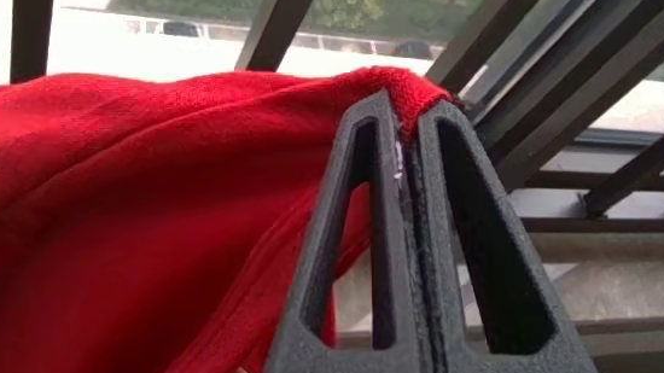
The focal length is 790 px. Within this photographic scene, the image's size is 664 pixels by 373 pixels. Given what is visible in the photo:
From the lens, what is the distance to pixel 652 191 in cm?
82.2

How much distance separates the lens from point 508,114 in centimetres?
70.1

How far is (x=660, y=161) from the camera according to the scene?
2.277 ft

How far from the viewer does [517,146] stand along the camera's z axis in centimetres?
67.5

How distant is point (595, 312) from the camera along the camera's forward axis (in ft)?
2.572
